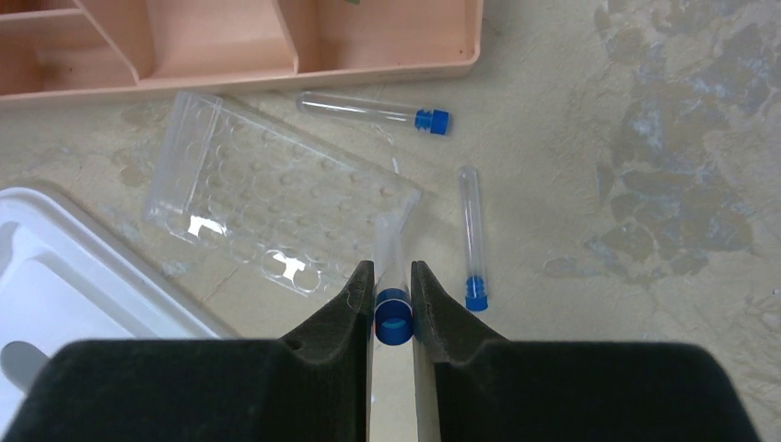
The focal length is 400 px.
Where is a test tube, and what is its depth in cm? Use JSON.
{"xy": [320, 105], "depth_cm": 22.5}
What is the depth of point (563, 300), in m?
0.240
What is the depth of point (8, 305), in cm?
26.2
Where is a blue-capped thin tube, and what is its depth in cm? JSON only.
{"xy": [391, 290], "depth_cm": 13.1}
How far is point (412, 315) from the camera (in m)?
0.123
